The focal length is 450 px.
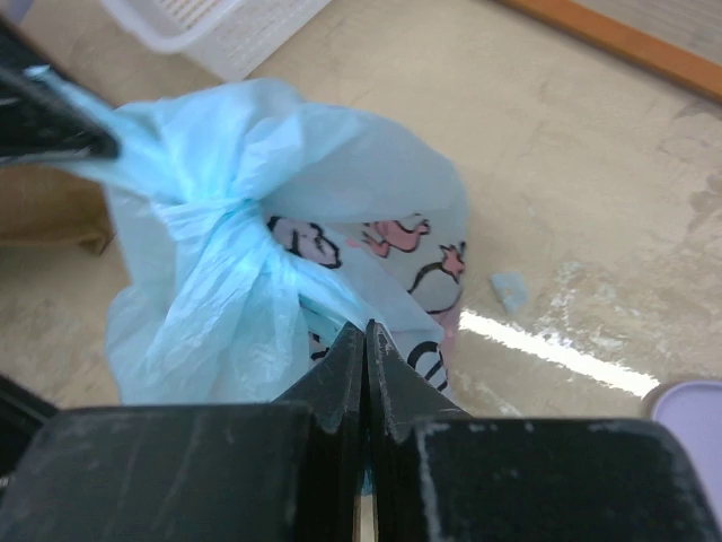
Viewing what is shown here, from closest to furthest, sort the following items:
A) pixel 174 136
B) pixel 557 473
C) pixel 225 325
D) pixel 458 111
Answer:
pixel 557 473 < pixel 225 325 < pixel 174 136 < pixel 458 111

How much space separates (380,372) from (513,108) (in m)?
0.372

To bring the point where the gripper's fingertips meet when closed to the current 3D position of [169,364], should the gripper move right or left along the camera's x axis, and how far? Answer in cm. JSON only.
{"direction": "left", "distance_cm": 6.7}

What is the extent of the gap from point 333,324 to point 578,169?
312 mm

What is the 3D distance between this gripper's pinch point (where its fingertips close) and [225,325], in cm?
4.8

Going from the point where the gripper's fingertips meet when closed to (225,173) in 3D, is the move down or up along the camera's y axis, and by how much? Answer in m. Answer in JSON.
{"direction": "up", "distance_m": 0.057}

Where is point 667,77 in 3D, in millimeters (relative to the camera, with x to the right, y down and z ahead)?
(252, -170, 372)

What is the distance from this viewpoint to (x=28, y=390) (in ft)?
1.419

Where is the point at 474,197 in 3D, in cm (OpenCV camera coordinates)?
(9.1, -7.1, 38.8)

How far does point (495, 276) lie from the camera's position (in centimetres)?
36.6

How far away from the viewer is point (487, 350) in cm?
35.4

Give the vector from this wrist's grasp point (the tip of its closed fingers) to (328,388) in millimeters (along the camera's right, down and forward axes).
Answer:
(-7, 4, -61)

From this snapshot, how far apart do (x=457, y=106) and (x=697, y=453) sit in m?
0.335

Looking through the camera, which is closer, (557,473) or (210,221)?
(557,473)

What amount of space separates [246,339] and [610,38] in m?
0.402

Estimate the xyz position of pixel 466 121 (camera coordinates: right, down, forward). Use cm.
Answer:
(8.9, -14.4, 40.7)

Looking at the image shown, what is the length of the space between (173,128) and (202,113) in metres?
0.013

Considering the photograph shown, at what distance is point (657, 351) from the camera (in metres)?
0.329

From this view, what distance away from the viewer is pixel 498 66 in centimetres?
41.4

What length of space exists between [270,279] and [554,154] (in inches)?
12.56

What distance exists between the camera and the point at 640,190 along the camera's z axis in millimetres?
360

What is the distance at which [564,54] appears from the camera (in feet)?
1.321

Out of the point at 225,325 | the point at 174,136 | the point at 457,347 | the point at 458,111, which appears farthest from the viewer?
the point at 458,111

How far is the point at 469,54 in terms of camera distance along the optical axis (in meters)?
0.423

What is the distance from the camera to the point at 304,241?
0.571 feet

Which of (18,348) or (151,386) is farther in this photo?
(18,348)

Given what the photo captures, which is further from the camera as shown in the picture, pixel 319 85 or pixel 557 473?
pixel 319 85
